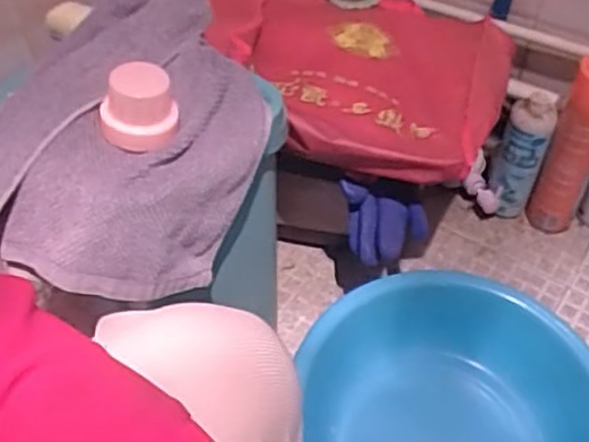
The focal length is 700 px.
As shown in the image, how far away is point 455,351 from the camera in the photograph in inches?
31.20

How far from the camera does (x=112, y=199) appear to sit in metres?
0.526

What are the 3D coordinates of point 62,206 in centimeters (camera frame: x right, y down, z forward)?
(-17.7, -1.1, 53.8)

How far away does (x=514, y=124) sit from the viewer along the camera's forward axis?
0.889 m

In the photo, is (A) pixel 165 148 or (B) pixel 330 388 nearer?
(A) pixel 165 148

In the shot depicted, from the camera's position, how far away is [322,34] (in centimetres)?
86.6

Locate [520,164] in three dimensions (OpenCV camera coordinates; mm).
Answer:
(304, -76, 934)

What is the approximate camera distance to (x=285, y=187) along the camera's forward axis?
0.865 metres

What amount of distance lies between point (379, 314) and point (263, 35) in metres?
0.358

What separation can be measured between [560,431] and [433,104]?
1.264ft

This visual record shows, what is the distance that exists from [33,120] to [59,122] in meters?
0.023

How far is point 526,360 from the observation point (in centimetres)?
77.4

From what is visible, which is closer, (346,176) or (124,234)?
(124,234)

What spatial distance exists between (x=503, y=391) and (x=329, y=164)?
1.053 ft

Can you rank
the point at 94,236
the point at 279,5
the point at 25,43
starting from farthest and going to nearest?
the point at 279,5 > the point at 25,43 > the point at 94,236

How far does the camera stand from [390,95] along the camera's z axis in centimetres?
79.4

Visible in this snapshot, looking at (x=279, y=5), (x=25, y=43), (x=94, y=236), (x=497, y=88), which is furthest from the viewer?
(x=279, y=5)

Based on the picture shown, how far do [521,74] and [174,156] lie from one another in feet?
1.953

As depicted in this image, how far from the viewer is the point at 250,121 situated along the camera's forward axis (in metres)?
0.576

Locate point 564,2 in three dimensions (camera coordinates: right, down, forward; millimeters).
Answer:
(342, -276, 881)

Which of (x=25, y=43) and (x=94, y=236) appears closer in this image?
(x=94, y=236)

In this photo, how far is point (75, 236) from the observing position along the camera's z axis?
0.543 m

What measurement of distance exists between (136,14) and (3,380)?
399 mm
